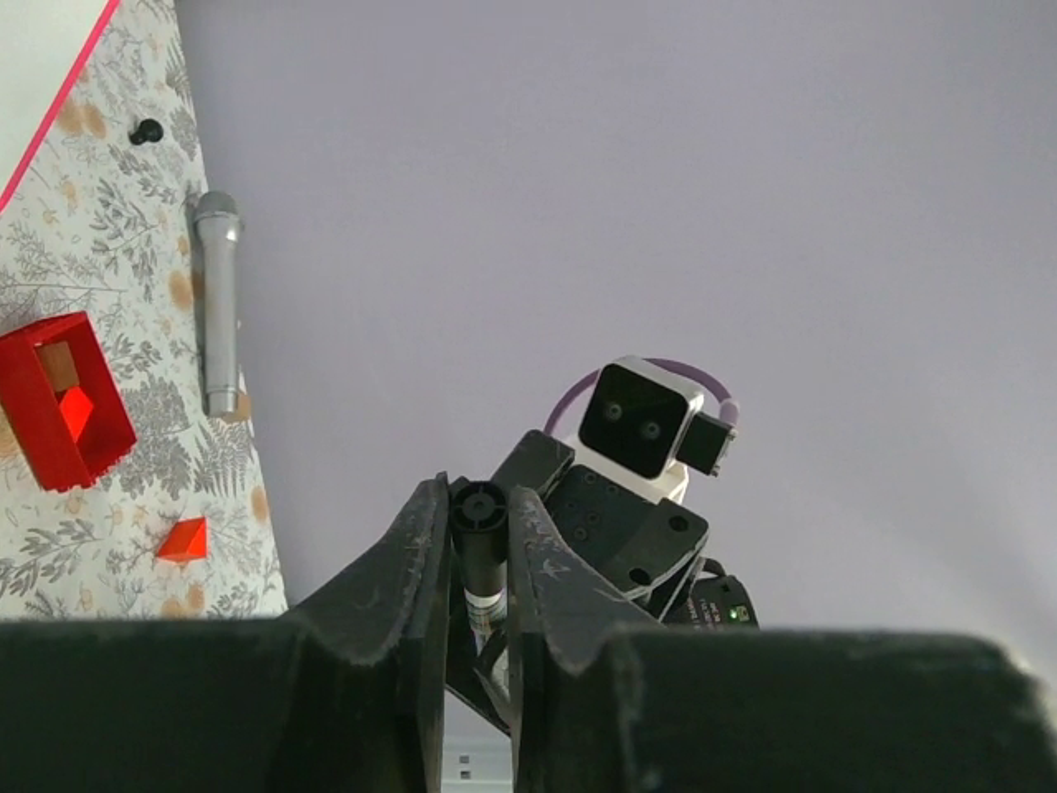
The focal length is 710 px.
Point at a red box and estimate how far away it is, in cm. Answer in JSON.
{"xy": [71, 461], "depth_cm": 43.1}
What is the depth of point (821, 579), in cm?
79.6
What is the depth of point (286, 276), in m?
0.80
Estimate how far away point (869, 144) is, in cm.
76.3
